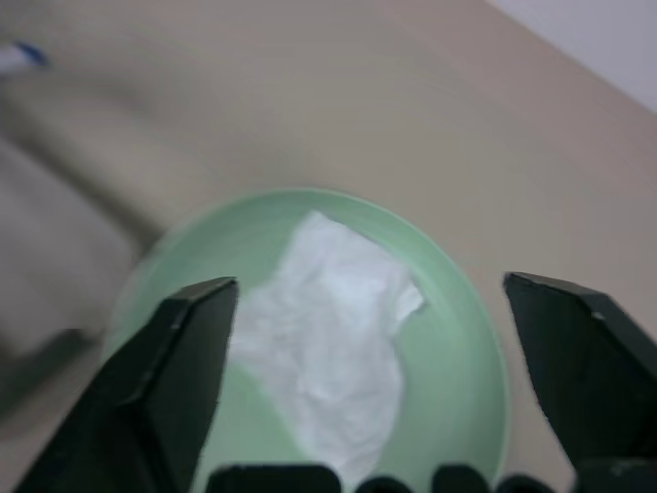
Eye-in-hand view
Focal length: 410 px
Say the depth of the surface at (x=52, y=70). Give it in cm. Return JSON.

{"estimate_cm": 26.8}

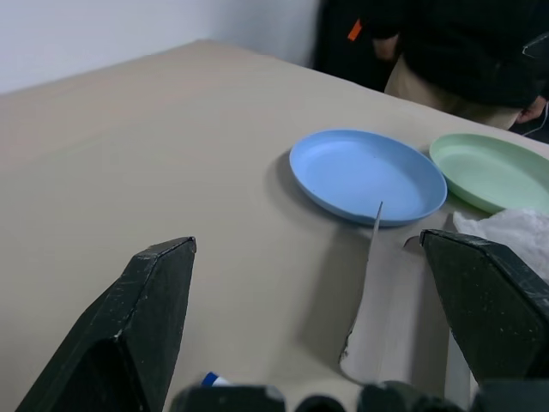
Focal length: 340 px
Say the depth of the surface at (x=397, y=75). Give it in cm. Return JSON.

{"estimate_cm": 98.0}

